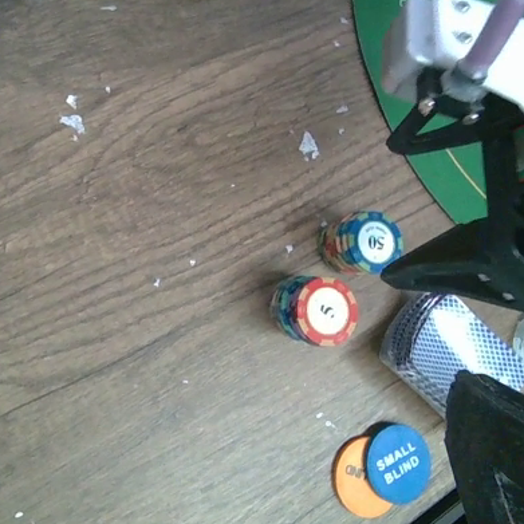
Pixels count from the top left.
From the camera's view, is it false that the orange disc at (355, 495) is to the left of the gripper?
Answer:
yes
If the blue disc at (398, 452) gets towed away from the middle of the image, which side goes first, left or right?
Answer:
right
